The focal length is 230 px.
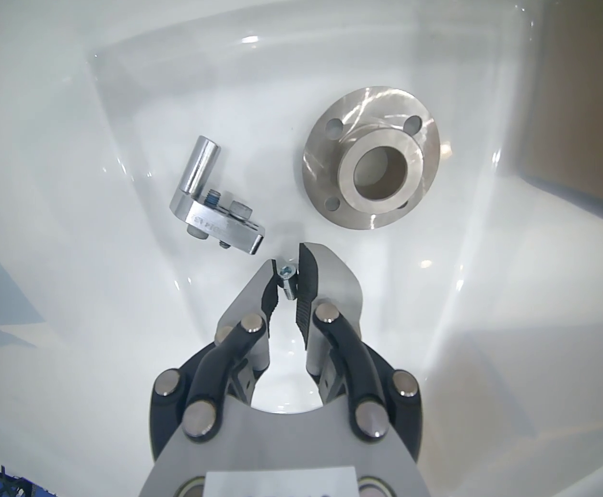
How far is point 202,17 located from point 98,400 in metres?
0.339

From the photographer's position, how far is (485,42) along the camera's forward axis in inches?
3.38

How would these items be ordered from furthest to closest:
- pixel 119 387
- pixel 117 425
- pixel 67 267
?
pixel 117 425, pixel 119 387, pixel 67 267

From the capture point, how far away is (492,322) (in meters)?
0.156

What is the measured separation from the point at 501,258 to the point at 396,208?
76 mm

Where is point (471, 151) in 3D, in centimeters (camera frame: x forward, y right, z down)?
(10.8, 8.3, -4.7)

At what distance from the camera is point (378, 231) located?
0.425 ft

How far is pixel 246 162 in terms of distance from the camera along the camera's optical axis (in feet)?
0.356

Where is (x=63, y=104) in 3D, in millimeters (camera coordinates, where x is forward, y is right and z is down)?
(94, -110, -66)

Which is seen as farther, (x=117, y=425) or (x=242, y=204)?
(x=117, y=425)

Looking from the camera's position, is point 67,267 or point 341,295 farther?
point 67,267

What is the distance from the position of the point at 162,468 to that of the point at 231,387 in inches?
0.95

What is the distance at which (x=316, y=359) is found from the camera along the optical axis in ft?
0.291

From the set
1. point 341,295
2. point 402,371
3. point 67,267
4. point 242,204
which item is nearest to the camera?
point 402,371

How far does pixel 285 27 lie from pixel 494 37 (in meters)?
0.087

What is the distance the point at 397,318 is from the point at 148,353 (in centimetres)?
19.8

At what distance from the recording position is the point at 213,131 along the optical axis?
4.00 inches

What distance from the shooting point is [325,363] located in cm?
8.5

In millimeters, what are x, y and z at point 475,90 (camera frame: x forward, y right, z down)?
(95, 77, -70)

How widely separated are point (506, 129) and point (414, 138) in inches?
1.82

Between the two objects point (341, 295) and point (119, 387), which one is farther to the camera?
point (119, 387)

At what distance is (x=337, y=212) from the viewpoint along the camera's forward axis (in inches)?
4.67

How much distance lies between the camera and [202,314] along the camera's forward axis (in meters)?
0.160
